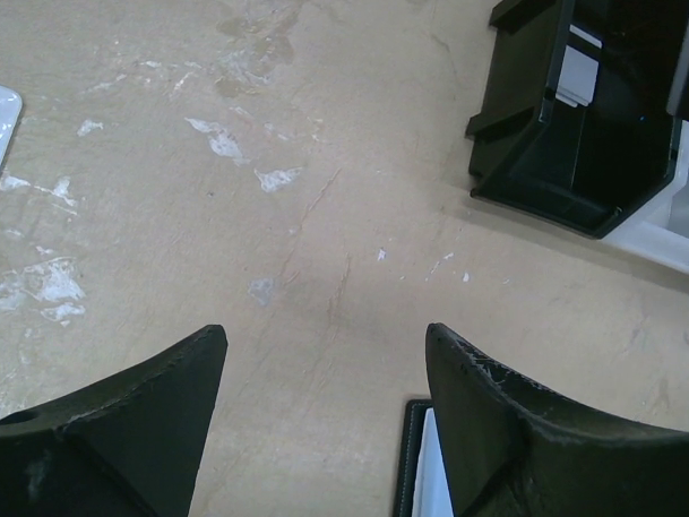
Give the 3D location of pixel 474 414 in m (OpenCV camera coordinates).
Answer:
(0.028, 0.033, 0.093)

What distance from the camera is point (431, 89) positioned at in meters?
0.32

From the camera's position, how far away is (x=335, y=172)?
0.964 ft

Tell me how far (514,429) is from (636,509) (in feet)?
0.08

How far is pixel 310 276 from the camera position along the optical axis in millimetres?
288

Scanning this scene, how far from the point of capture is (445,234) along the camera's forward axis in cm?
32.2

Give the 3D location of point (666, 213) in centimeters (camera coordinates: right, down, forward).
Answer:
(29.4, -4.1, 39.4)

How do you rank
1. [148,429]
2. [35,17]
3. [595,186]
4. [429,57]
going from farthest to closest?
[595,186] → [429,57] → [35,17] → [148,429]

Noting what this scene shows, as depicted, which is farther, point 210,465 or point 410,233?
point 410,233

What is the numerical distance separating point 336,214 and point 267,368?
0.11 m

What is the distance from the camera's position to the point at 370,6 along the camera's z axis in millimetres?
303

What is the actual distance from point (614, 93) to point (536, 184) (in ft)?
0.46

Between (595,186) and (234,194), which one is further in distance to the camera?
(595,186)

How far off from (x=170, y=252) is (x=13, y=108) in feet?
0.36

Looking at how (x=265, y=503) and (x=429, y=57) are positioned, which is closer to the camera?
(x=265, y=503)

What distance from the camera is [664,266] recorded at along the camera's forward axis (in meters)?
0.40

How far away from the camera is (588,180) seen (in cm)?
35.5

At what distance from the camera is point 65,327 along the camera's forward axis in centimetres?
24.0

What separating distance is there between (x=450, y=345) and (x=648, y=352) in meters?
0.38

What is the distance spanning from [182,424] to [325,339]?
0.612 ft

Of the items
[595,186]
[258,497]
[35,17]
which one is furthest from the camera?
[595,186]

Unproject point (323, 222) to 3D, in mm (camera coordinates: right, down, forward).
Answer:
(-14, -24, 291)

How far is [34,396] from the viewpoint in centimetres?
23.5
